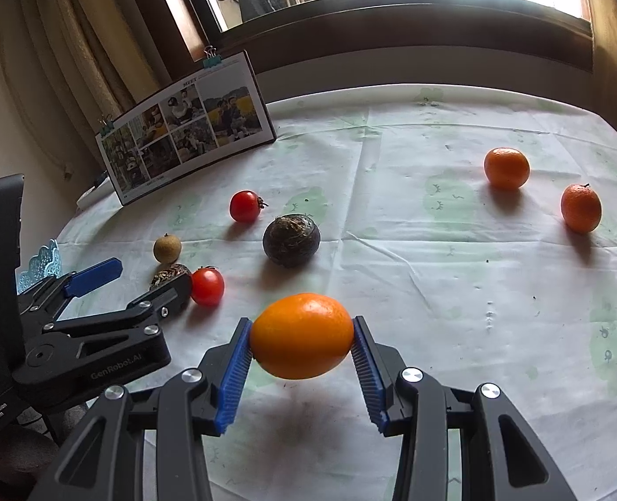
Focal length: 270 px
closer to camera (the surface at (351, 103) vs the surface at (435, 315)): surface at (435, 315)
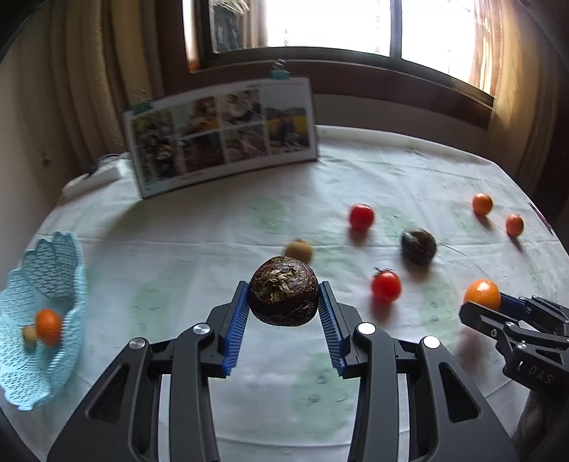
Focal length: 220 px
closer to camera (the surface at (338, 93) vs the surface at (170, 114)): surface at (170, 114)
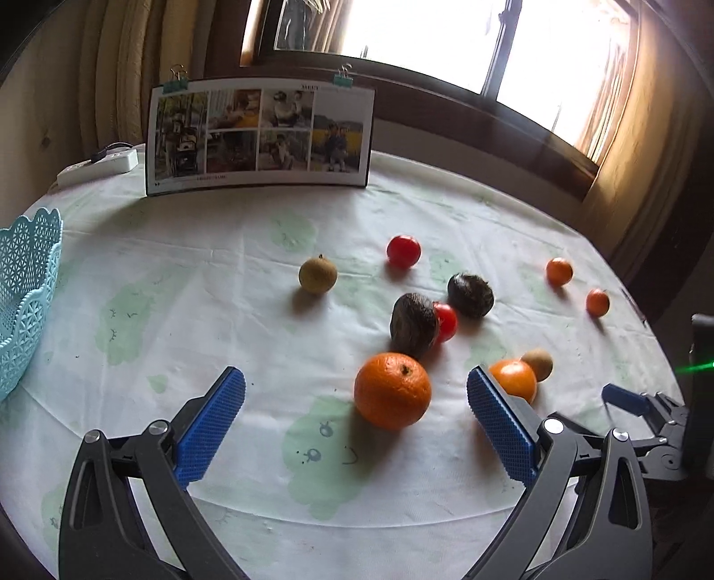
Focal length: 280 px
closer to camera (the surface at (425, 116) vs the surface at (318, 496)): surface at (318, 496)
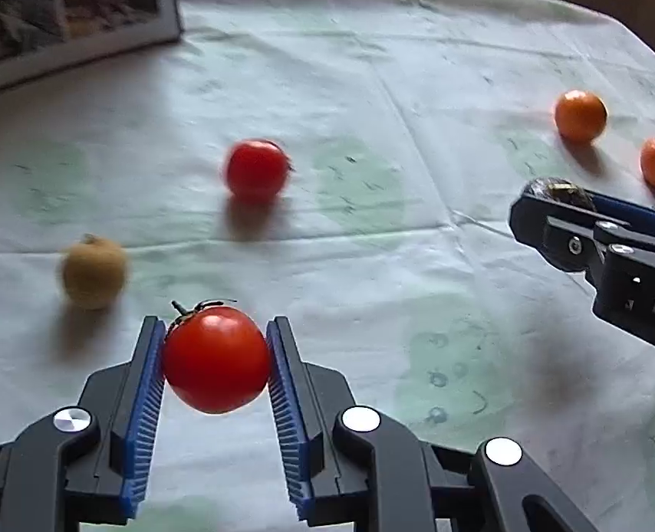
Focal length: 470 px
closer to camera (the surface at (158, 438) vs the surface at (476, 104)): surface at (158, 438)
